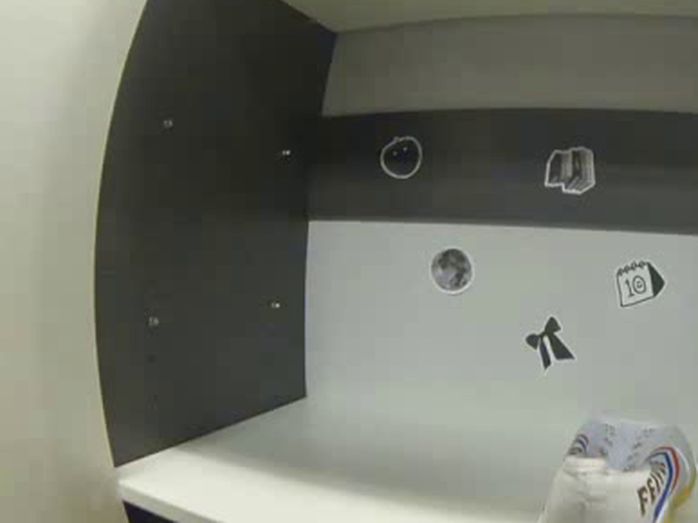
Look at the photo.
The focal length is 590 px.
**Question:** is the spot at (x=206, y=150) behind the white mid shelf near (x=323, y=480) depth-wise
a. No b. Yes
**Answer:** b

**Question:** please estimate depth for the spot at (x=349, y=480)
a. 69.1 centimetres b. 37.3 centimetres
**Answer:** b

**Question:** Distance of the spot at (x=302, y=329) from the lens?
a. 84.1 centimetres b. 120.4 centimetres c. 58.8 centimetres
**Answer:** c

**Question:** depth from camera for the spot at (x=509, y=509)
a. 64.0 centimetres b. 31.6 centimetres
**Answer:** b

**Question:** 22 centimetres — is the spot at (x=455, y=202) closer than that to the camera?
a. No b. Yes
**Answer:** a

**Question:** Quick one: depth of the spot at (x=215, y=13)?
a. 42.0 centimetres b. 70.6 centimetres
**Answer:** a

